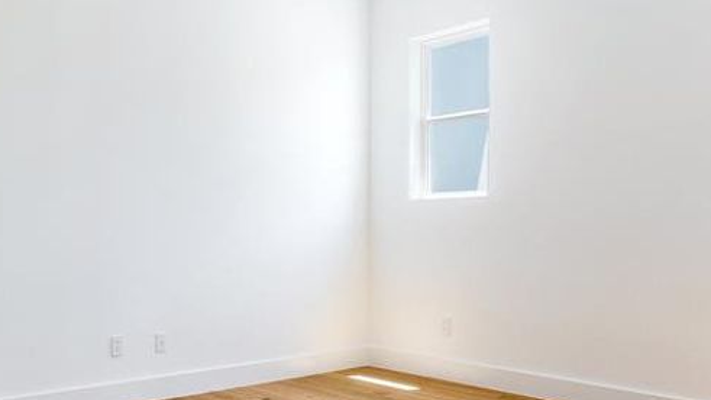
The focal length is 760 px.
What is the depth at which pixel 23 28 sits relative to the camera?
12.2 feet

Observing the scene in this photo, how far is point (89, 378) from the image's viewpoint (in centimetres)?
392

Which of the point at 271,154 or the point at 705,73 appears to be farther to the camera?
the point at 271,154

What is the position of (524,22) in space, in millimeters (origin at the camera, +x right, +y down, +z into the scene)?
(971, -1044, 4769)

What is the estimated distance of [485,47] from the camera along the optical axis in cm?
514

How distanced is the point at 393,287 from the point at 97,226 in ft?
7.35

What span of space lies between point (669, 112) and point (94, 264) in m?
3.09

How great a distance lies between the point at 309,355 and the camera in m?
5.12

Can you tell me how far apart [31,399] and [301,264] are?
205cm

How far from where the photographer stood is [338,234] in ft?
17.7

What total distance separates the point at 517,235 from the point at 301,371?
1.64m

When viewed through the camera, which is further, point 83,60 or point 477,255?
point 477,255

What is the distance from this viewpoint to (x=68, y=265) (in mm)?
3863

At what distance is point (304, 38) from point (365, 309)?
1.97 m

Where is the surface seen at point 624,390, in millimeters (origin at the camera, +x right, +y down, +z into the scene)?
(1392, 1013, 4227)

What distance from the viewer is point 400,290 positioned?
212 inches

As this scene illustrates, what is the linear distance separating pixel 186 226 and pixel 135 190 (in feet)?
1.34

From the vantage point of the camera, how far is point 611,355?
14.1 ft

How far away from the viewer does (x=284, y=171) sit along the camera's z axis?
16.6 ft

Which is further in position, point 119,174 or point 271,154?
point 271,154

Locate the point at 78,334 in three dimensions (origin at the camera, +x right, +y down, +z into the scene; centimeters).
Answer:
(-149, 72, 389)
